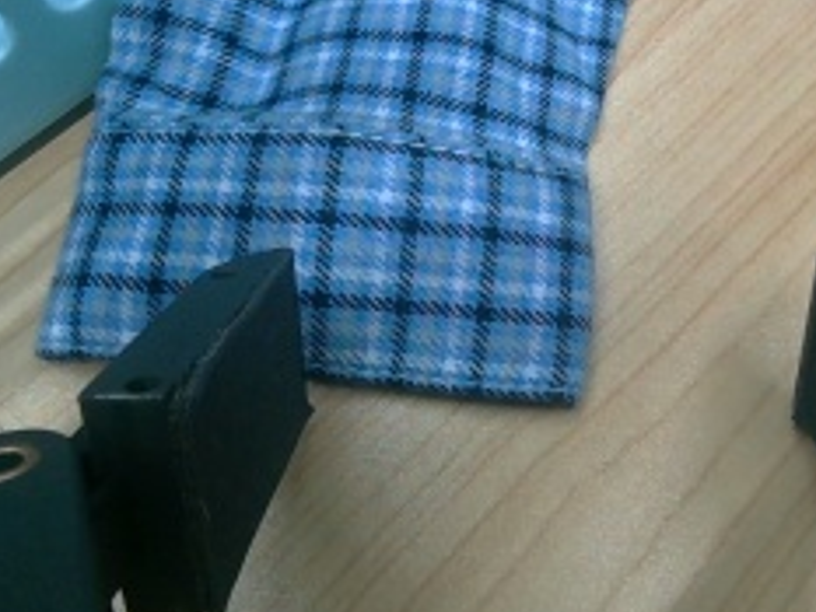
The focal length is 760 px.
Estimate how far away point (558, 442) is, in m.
0.103
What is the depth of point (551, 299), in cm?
10.5
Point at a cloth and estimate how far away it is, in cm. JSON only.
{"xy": [351, 82], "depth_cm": 11.4}
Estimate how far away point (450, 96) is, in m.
0.114
